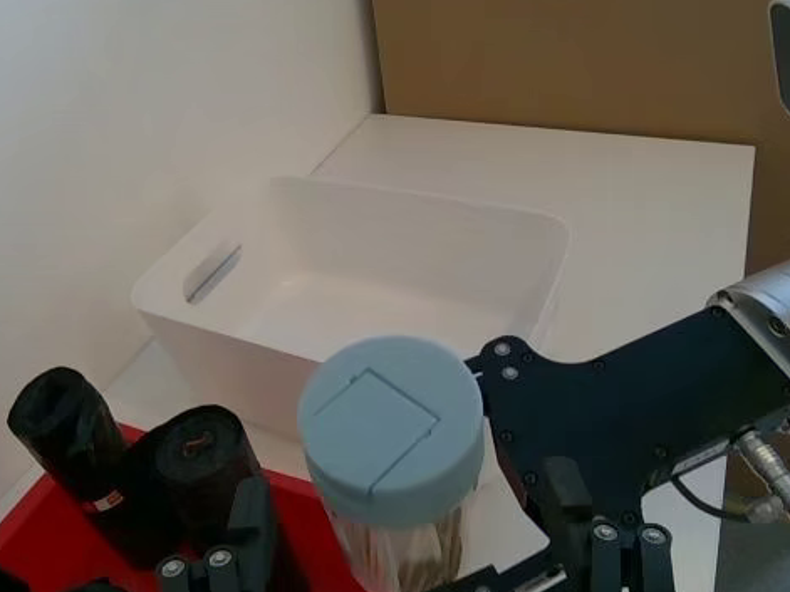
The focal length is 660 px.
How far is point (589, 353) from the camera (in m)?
0.541
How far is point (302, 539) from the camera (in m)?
0.415
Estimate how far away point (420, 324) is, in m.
0.589
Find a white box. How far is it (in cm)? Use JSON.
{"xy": [312, 265], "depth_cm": 64.6}
